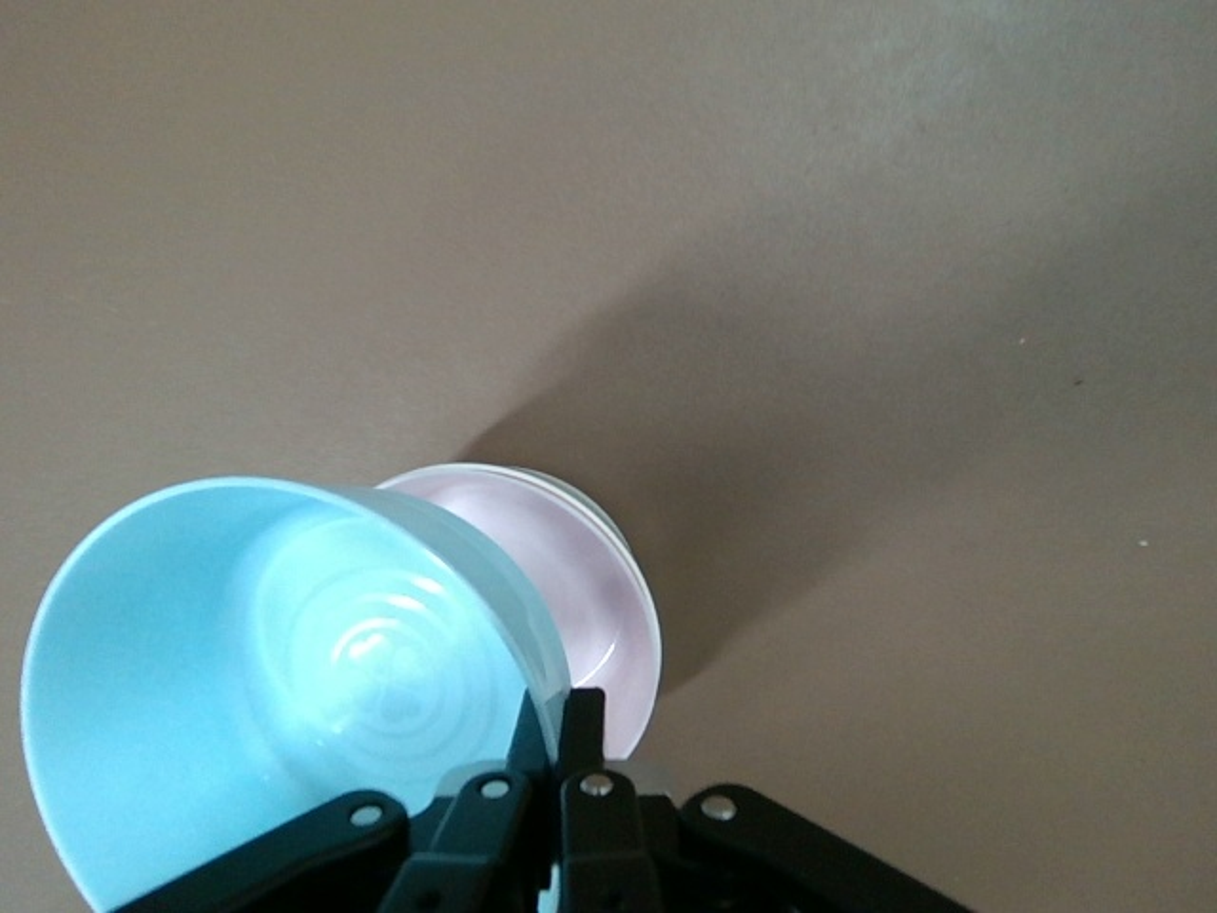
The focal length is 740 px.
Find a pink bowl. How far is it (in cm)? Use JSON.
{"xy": [573, 581], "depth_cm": 25.4}
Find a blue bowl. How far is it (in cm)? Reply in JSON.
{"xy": [288, 666], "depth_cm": 19.8}
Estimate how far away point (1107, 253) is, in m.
0.23
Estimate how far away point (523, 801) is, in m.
0.12
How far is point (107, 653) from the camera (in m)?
0.18
